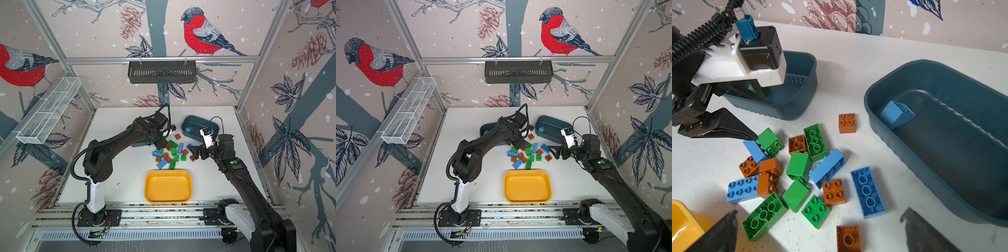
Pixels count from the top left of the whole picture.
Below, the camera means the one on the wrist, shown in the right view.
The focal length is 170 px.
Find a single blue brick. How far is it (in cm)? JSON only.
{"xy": [895, 113], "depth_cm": 30.0}
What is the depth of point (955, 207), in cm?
20.9
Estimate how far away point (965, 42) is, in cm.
41.1
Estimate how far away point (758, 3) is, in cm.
70.3
